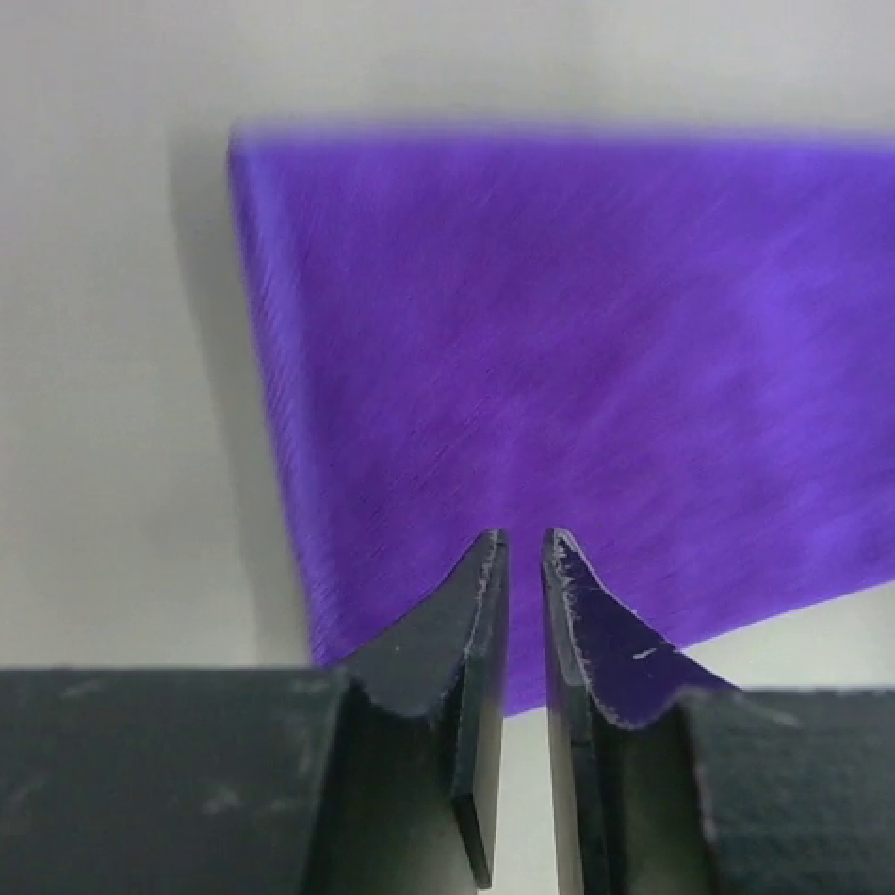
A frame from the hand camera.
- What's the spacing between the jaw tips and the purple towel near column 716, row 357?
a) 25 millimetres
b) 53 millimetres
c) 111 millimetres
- c)
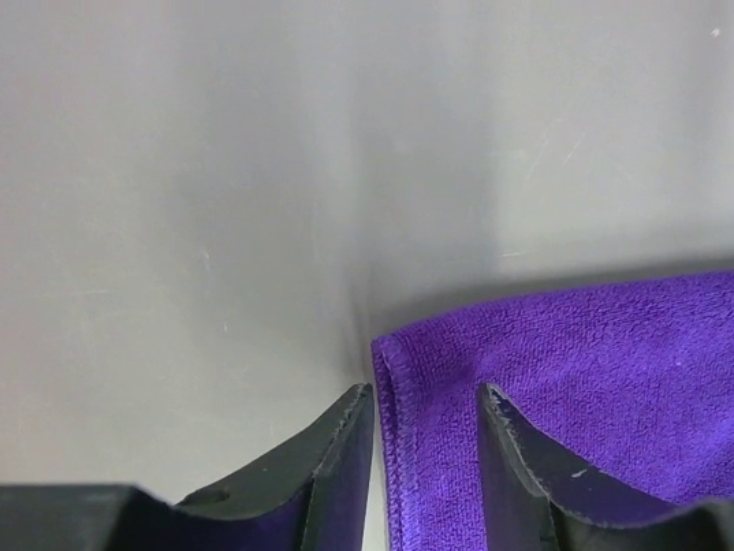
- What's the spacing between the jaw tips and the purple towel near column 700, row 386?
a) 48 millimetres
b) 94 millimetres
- b)
